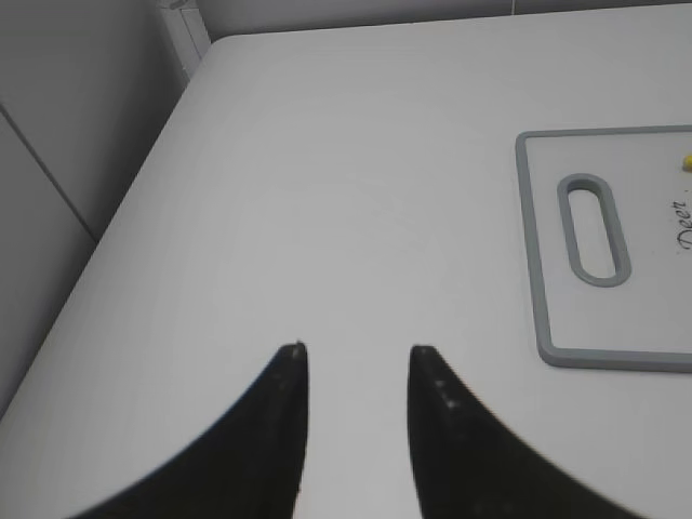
Does the camera see pixel (651, 258) from a shorter distance than pixel (585, 162)? -> Yes.
So how far is pixel (302, 211) from pixel (561, 23)? Measure in inches. Round it. -> 15 inches.
farther from camera: pixel (366, 94) or pixel (302, 211)? -> Pixel (366, 94).
Depth of pixel (190, 228) from the viewer? Measure in inches. Round it. -> 19 inches.
closer one? pixel (561, 23) / pixel (501, 258) -> Pixel (501, 258).
Judging from the image, how far is pixel (366, 94) from pixel (190, 228)? Measure in inches. Round it. -> 9 inches.
